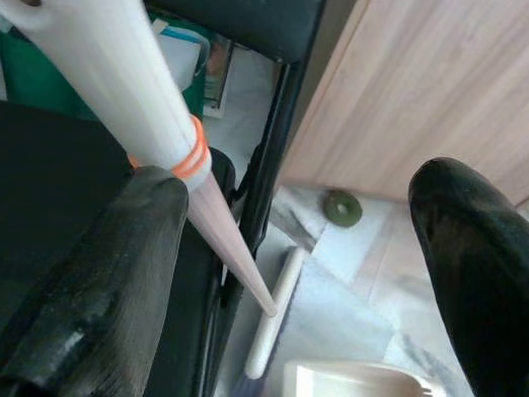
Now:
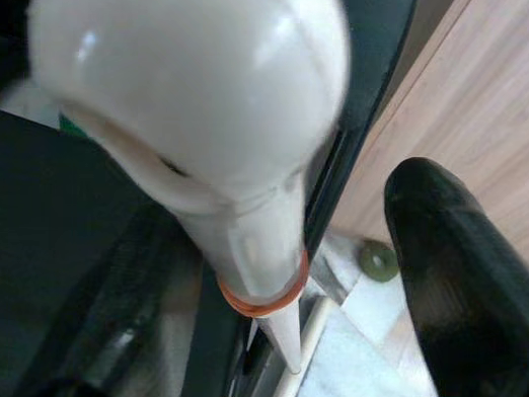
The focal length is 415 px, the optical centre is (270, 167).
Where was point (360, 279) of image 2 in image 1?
[327, 226]
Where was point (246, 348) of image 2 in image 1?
[221, 283]
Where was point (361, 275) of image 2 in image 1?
[327, 223]
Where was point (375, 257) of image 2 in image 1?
[339, 205]
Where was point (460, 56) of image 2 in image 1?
out of view
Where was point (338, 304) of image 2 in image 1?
[309, 251]
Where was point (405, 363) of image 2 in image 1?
[375, 296]
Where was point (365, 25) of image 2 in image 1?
out of view
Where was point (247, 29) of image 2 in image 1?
out of view
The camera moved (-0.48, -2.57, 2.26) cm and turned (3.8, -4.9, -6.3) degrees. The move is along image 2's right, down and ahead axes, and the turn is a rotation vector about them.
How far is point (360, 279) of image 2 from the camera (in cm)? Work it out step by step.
Same point in image 1: (327, 226)
Lens distortion: small
With the camera's turn undone = (327, 226) rotated by (-3.8, 4.9, 6.3) degrees = (356, 264)
Parallax in y = 264 - 279 = -15 px
Pixels from centre = 264 - 167 = 97 px
Depth = (focal length × move down - pixels from centre × move ahead) / parallax = (415 × (-2.57) - 97 × 2.26) / (-15) = (-1066.55 - 219.22) / (-15) = -1285.77 / (-15) = 85.7 cm
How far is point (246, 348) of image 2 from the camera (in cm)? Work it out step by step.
Same point in image 1: (221, 283)
Lens distortion: small
With the camera's turn undone = (221, 283) rotated by (-3.8, 4.9, 6.3) degrees = (242, 308)
Parallax in y = 308 - 348 = -40 px
Pixels from centre = 308 - 167 = 141 px
Depth = (focal length × move down - pixels from centre × move ahead) / parallax = (415 × (-2.57) - 141 × 2.26) / (-40) = (-1066.55 - 318.66) / (-40) = -1385.21 / (-40) = 34.6 cm
